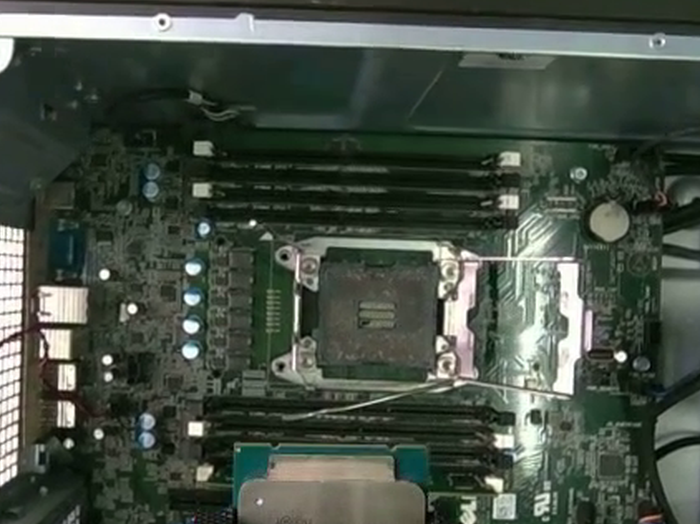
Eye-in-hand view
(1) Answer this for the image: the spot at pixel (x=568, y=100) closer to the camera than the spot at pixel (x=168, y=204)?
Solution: yes
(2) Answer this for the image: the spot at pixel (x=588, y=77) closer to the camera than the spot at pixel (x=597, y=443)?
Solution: yes
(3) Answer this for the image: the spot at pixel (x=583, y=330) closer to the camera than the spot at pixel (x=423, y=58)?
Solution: no
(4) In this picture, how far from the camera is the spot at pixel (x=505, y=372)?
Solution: 34.5 centimeters
